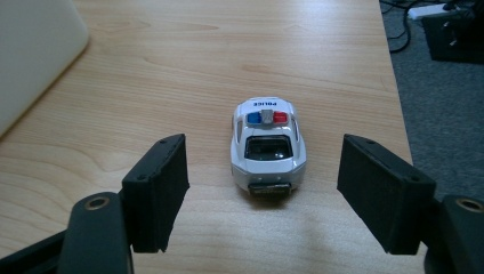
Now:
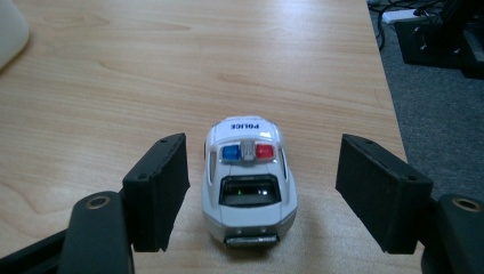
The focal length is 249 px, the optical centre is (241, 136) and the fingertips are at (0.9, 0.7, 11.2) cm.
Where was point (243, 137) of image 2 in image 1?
[263, 109]
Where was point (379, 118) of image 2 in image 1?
[384, 99]
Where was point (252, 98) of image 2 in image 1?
[272, 85]
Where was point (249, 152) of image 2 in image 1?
[268, 118]
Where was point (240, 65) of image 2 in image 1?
[261, 57]
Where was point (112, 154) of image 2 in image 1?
[157, 129]
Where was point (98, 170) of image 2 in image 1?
[147, 141]
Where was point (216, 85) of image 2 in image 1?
[241, 74]
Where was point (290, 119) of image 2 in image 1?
[304, 101]
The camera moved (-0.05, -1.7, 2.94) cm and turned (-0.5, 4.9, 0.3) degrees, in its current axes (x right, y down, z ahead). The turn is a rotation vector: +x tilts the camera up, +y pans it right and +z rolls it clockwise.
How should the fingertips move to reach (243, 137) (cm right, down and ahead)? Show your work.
Match in image 1: (263, 109)
Lens distortion: small
Corrected for the turn = (263, 109) rotated by (0.5, -4.9, -0.3) degrees = (242, 107)
Disparity in y = 107 - 137 = -30 px
Pixels from centre = 107 - 136 = -29 px
Depth = (focal length * move down - pixels from centre * move ahead) / disparity = (249 * (-1.7) - (-29) * 2.94) / (-30) = (-423.3 - (-85.26)) / (-30) = -338.04 / (-30) = 11.3 cm
Right of the camera = (x - centre x) * depth / focal length = (243 - 241) * 11.3 / 249 = 0.1 cm
Down from the camera = (y - centre y) * depth / focal length = (137 - 136) * 11.3 / 249 = 0.0 cm
From the fingertips = (right, down, depth) - fingertips = (0.1, 0.0, 11.3) - (0.9, 0.7, 11.2) = (-0.8, -0.7, 0.1) cm
Between the fingers? yes
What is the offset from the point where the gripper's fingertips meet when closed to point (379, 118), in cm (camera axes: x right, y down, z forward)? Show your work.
Match in image 1: (384, 99)
Lens distortion: small
Corrected for the turn = (384, 99) rotated by (0.5, -4.9, -0.3) degrees = (357, 98)
Disparity in x = 357 - 379 = -22 px
Pixels from centre = 357 - 241 = 116 px
Depth = (focal length * move right - pixels from centre * move ahead) / disparity = (249 * (-0.05) - 116 * 2.94) / (-22) = (-12.45 - 341.04) / (-22) = -353.49 / (-22) = 16.1 cm
Right of the camera = (x - centre x) * depth / focal length = (379 - 241) * 16.1 / 249 = 8.9 cm
Down from the camera = (y - centre y) * depth / focal length = (118 - 136) * 16.1 / 249 = -1.2 cm
From the fingertips = (right, down, depth) - fingertips = (8.9, -1.2, 16.1) - (0.9, 0.7, 11.2) = (8.0, -1.9, 4.9) cm
Between the fingers? no
